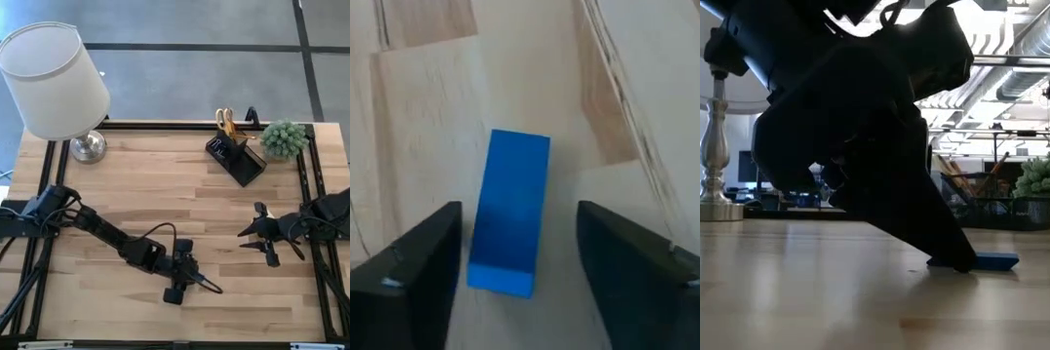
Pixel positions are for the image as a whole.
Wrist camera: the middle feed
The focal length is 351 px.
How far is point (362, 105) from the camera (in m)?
0.128
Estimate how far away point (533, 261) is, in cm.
9.0
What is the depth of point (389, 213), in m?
0.114
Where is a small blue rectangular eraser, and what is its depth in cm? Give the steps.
Location: (509, 211)
Endpoints: (498, 291), (521, 133)
Span in the image = √((521 − 498)² + (291 − 133)²) = 160 px
Real span ≈ 4.4 cm
Depth = focal length × real span ÷ span in the image = 351 × 4.4 ÷ 160 = 9.7 cm
